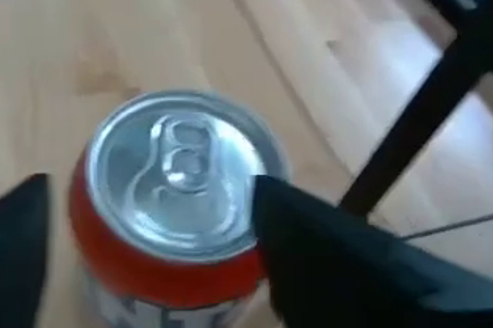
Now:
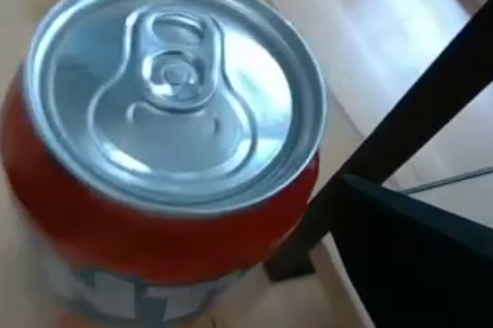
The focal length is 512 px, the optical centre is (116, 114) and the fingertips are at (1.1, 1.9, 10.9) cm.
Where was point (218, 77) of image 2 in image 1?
[215, 168]
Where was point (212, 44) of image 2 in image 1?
[212, 144]
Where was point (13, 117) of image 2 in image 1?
[77, 195]
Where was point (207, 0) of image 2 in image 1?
[210, 110]
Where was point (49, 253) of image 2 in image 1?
[101, 288]
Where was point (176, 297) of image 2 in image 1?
[189, 320]
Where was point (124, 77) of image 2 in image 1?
[152, 168]
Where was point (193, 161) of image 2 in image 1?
[198, 225]
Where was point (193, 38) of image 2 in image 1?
[200, 138]
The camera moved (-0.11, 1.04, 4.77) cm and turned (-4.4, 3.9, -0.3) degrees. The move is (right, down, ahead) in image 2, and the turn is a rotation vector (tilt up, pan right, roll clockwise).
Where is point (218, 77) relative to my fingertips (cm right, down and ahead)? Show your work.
In image 1: (215, 168)
Lens distortion: small
Without the rotation = (215, 168) rotated by (4.4, -3.9, 0.3) degrees = (179, 129)
Parallax in y = 129 - 77 = 52 px
Pixels from centre = 129 - 114 = 15 px
Depth = (focal length * move down - pixels from centre * move ahead) / parallax = (512 * 1.04 - 15 * 4.77) / 52 = (532.48 - 71.55) / 52 = 460.93 / 52 = 8.9 cm
Right of the camera = (x - centre x) * depth / focal length = (218 - 116) * 8.9 / 512 = 1.8 cm
Down from the camera = (y - centre y) * depth / focal length = (77 - 114) * 8.9 / 512 = -0.6 cm
From the fingertips = (right, down, depth) - fingertips = (1.8, -0.6, 8.9) - (1.1, 1.9, 10.9) = (0.7, -2.5, -2.0) cm
Would the fingertips close on that exact spot? no
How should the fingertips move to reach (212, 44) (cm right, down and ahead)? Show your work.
In image 1: (212, 144)
Lens distortion: small
Without the rotation = (212, 144) rotated by (4.4, -3.9, 0.3) degrees = (176, 105)
Parallax in y = 105 - 44 = 61 px
Pixels from centre = 105 - 114 = -9 px
Depth = (focal length * move down - pixels from centre * move ahead) / parallax = (512 * 1.04 - (-9) * 4.77) / 61 = (532.48 - (-42.93)) / 61 = 575.41 / 61 = 9.4 cm
Right of the camera = (x - centre x) * depth / focal length = (212 - 116) * 9.4 / 512 = 1.8 cm
Down from the camera = (y - centre y) * depth / focal length = (44 - 114) * 9.4 / 512 = -1.3 cm
From the fingertips = (right, down, depth) - fingertips = (1.8, -1.3, 9.4) - (1.1, 1.9, 10.9) = (0.7, -3.2, -1.5) cm
Would the fingertips close on that exact spot? no
